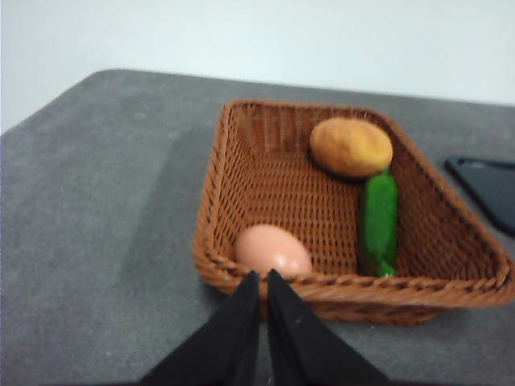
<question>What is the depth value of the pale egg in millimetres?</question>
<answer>236</answer>
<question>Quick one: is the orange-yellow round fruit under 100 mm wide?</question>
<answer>Yes</answer>
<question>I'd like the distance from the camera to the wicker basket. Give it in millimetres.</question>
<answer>257</answer>
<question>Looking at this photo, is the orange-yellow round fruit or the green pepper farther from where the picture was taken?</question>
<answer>orange-yellow round fruit</answer>
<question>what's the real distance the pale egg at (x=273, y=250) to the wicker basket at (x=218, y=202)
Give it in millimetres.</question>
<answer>53</answer>
